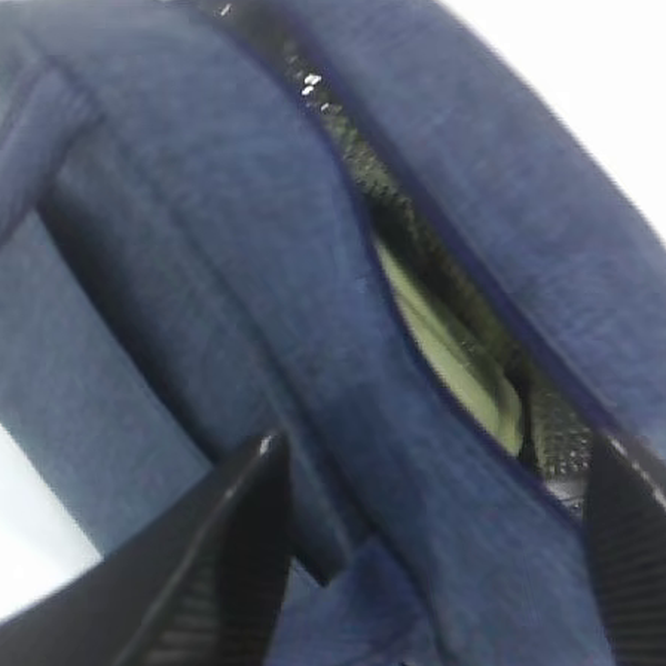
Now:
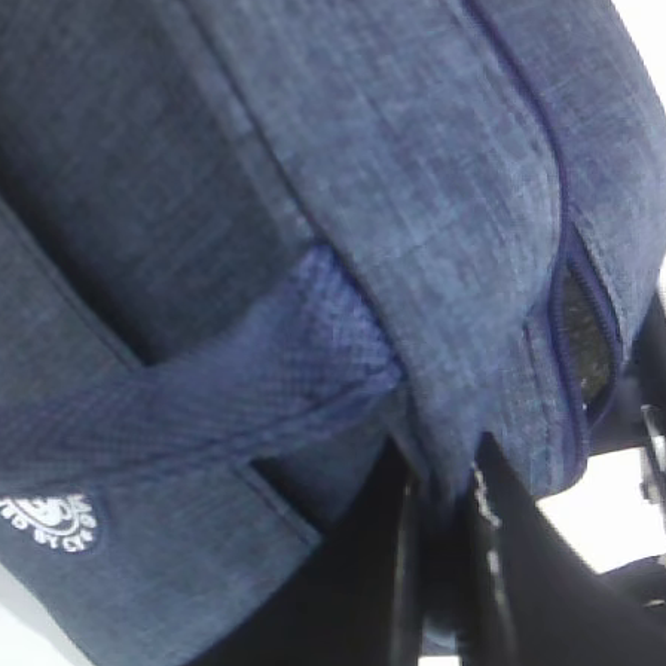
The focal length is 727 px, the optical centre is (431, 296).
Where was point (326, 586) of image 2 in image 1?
on the gripper
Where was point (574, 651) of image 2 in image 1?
on the gripper
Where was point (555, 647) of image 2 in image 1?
on the gripper
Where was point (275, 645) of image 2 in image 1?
on the gripper
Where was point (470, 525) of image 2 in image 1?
on the gripper
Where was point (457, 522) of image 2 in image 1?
on the gripper
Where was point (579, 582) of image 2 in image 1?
on the gripper
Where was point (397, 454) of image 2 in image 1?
on the gripper
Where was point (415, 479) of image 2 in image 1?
on the gripper
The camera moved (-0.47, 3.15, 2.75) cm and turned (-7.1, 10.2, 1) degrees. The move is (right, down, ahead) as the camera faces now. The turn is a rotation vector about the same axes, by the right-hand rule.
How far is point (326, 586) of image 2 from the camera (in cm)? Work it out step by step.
Match in image 1: it moves with the camera, so can't triangulate
Estimated depth ≈ 7.5 cm
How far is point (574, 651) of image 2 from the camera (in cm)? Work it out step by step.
Match in image 1: it moves with the camera, so can't triangulate
Estimated depth ≈ 6.2 cm
